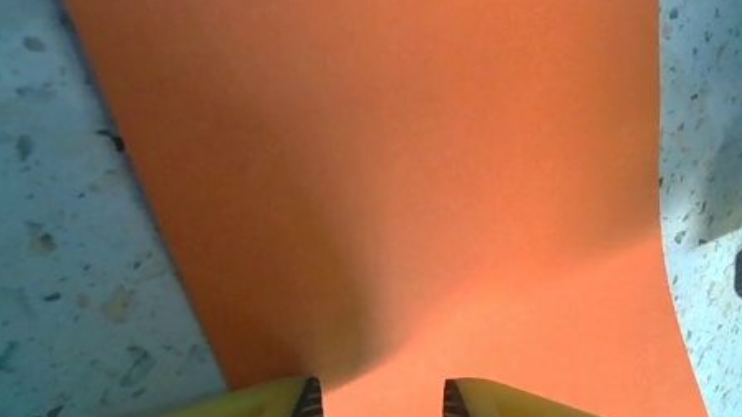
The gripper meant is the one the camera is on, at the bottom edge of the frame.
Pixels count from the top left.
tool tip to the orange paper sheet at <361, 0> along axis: 13 millimeters
